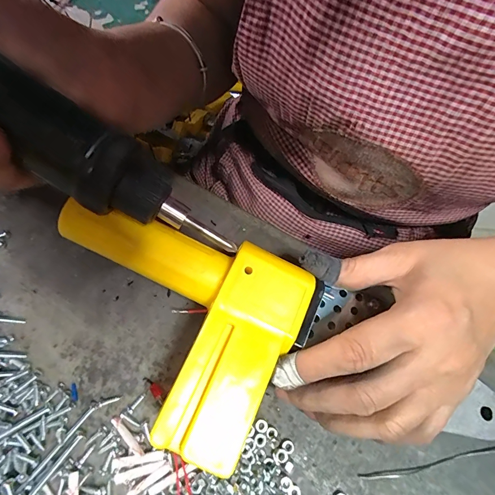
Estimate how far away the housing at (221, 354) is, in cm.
16.8
